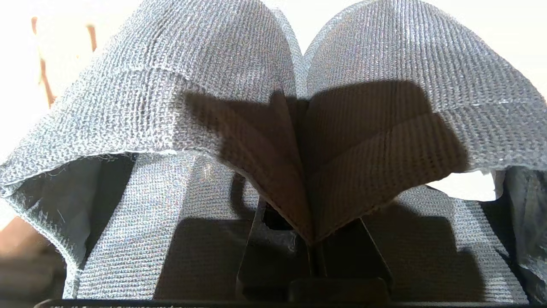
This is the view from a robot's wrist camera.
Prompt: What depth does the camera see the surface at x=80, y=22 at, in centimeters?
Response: About 39.7 centimeters

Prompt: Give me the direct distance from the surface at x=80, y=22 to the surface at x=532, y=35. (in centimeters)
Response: About 62.2 centimeters

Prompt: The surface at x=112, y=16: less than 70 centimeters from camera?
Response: Yes

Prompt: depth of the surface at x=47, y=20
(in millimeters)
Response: About 400 millimeters

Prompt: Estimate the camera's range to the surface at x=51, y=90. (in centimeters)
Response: About 43.7 centimeters

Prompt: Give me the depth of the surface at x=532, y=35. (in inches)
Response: About 14.0 inches

